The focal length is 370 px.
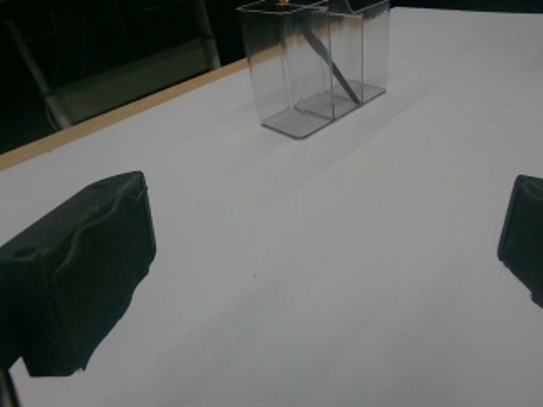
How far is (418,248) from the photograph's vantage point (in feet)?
0.65

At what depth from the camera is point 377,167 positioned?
0.877ft

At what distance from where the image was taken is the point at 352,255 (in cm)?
20.3

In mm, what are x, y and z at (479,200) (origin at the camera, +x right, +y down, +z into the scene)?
(130, -2, 220)

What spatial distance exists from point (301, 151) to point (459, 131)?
13.0cm

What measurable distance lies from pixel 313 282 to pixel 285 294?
16 mm

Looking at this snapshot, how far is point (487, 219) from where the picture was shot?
206 millimetres

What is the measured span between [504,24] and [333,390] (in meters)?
0.59

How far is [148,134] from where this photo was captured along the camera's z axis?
0.38 m

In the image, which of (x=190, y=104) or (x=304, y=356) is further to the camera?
(x=190, y=104)

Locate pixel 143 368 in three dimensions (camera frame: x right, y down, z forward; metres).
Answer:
(-0.058, 0.075, 0.170)

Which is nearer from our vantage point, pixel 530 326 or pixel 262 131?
pixel 530 326

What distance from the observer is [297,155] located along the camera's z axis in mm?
298

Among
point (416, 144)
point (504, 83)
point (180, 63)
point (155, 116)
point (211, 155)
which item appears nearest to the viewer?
point (416, 144)

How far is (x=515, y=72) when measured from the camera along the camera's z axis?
0.36 m

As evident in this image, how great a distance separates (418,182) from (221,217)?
0.446 ft

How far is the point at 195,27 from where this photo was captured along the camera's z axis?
5.985 ft

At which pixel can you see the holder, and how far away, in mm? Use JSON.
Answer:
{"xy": [319, 68], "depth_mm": 299}
